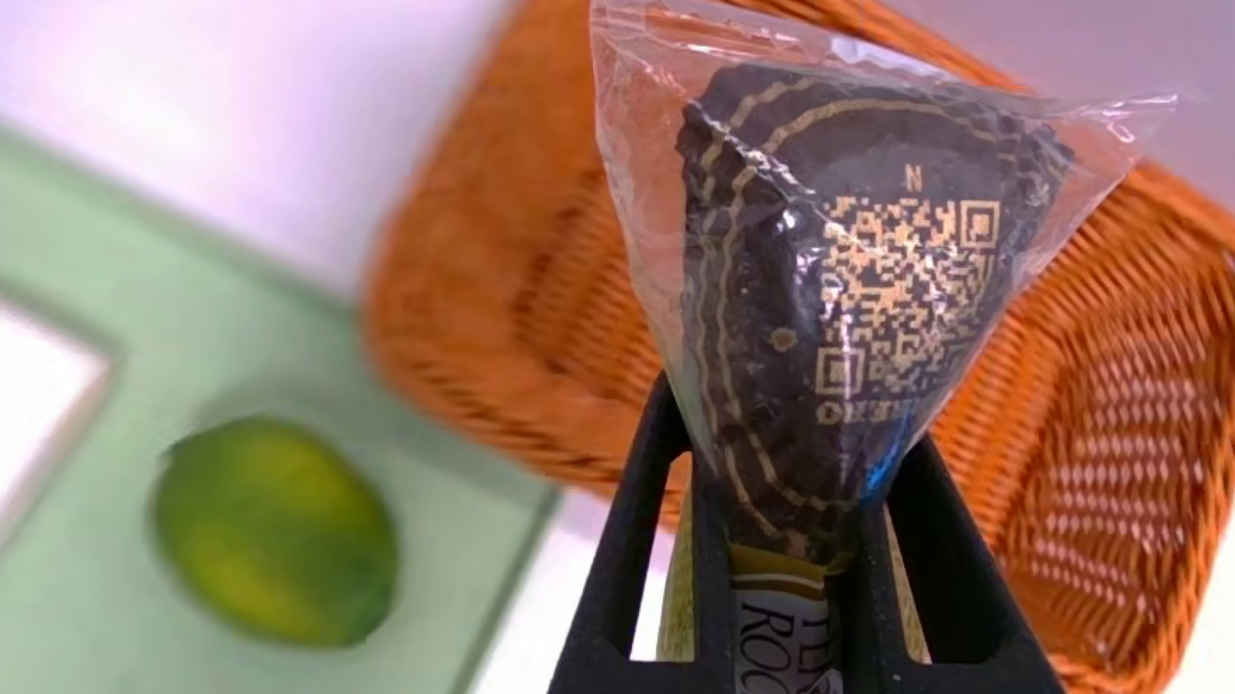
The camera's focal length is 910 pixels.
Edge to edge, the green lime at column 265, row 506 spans fifty-eight millimetres.
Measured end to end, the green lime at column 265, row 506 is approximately eighty-two millimetres.
